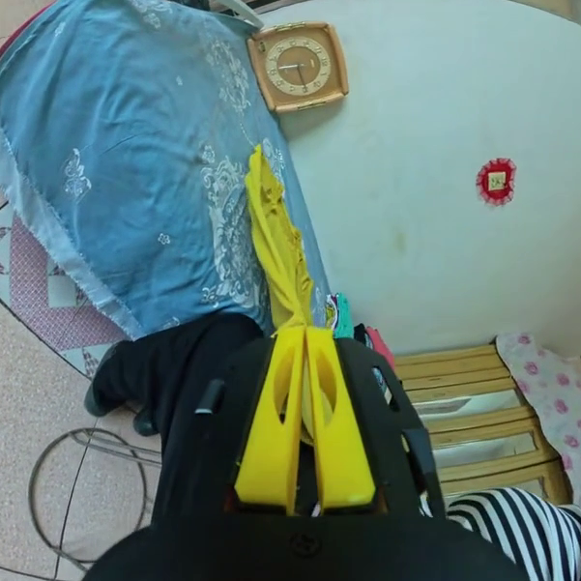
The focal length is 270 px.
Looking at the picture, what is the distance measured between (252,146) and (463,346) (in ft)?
11.228

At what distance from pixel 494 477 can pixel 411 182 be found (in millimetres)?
2982

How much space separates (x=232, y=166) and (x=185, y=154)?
33.1 centimetres

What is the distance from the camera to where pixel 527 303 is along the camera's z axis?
244.2cm

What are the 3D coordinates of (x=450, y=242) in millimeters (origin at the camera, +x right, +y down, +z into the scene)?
(1454, -493, 2229)

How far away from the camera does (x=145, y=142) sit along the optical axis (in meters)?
0.564

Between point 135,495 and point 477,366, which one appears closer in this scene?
point 135,495

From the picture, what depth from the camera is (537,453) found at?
1763mm

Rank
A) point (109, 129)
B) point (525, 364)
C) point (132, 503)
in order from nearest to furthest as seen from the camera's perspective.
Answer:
point (109, 129)
point (132, 503)
point (525, 364)

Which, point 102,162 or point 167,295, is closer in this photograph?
point 102,162

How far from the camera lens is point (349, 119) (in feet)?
5.703

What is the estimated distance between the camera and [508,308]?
2.558 metres

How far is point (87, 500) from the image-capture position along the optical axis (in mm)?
812

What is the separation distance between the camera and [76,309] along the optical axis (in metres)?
1.086

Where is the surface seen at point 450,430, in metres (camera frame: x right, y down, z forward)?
(1.794, 1.506, 2.416)

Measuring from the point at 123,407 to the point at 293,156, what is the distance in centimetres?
202.3

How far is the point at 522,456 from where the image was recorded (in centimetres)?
183.4

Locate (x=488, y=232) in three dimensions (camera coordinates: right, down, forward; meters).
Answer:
(1.784, -0.605, 2.073)

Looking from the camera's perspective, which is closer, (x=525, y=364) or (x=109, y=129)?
(x=109, y=129)

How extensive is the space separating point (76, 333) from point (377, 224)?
225.7cm

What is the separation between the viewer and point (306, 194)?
217.9 cm

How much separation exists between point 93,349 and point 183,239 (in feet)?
2.988

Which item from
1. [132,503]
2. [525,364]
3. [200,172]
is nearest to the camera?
[200,172]
